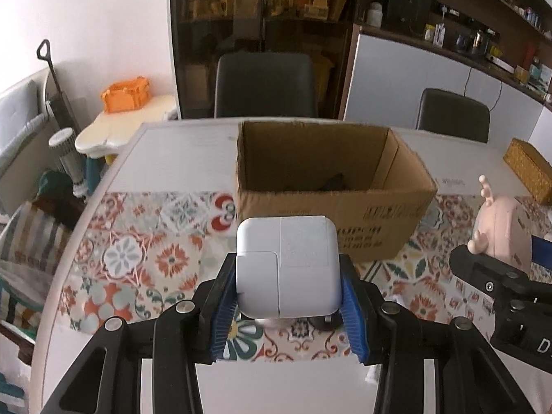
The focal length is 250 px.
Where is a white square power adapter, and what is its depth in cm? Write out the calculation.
Location: (288, 266)
Endpoints: (236, 269), (339, 265)
Size in pixels = sqrt((339 - 236)**2 + (269 - 265)**2) = 103 px
True size ~ 4.1 cm
Depth = focal length * true size / size in pixels = 250 * 4.1 / 103 = 10.0 cm
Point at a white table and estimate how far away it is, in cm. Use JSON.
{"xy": [290, 401], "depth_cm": 21.5}
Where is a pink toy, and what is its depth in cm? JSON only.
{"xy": [500, 229], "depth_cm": 10.0}
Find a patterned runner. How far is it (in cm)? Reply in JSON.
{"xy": [147, 258], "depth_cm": 33.4}
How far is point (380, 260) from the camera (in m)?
0.360
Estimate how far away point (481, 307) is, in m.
0.295
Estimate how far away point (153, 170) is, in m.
0.484
